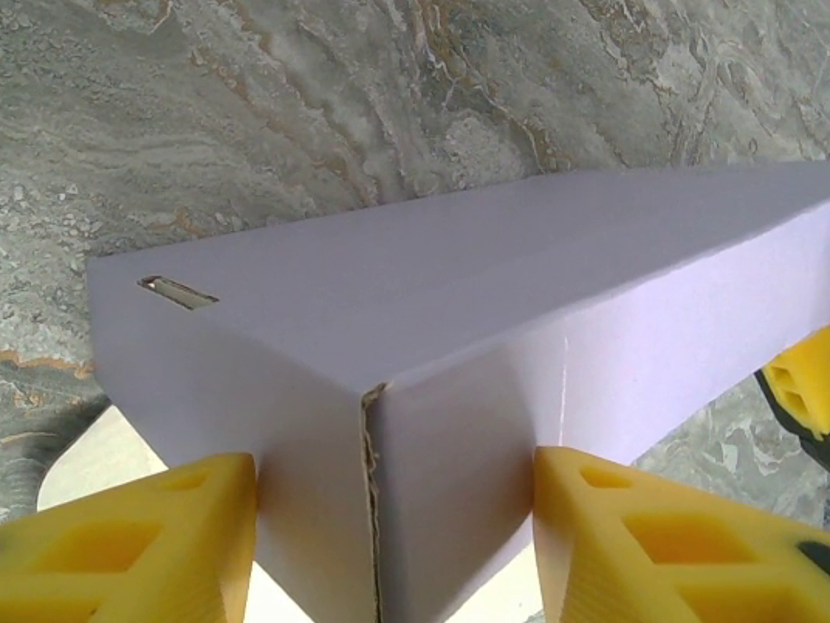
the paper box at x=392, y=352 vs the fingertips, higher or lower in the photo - higher
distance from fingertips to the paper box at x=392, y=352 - 1 inch
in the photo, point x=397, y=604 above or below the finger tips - below
